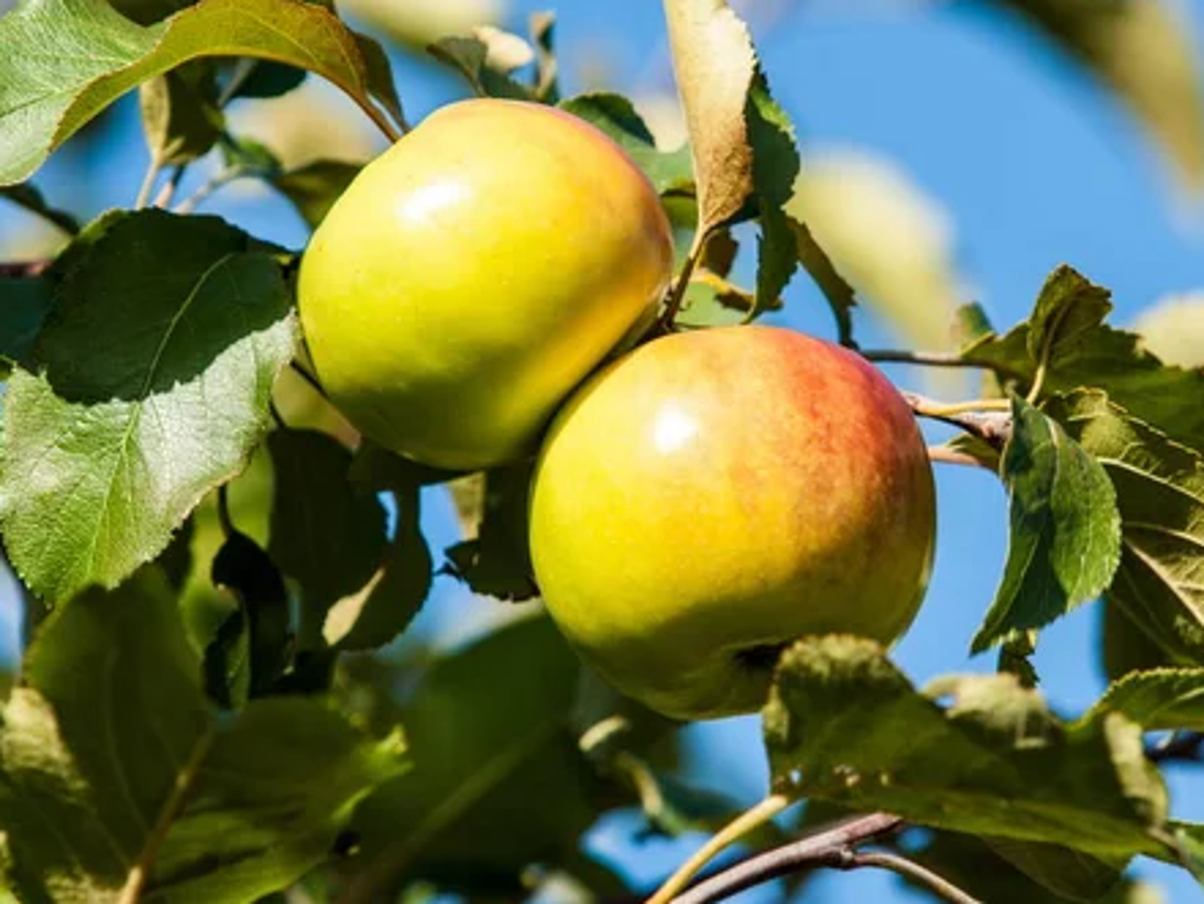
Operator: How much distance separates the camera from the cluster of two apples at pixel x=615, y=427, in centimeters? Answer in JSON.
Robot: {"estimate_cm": 50.5}
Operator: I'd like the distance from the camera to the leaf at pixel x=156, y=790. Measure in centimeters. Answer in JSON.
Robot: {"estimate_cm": 55.4}
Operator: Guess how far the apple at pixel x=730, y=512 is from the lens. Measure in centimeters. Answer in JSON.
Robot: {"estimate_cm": 49.2}
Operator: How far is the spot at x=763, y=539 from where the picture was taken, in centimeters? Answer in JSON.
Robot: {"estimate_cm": 49.0}
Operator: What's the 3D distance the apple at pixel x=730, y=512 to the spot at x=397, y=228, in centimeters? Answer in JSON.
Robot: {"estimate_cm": 7.4}
